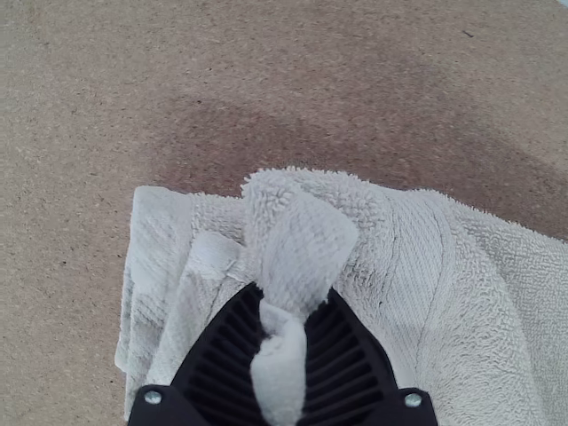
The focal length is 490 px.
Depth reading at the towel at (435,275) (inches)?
Approximately 6.3 inches
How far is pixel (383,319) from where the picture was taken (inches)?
Approximately 6.2 inches
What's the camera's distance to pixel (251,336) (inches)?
Approximately 5.0 inches
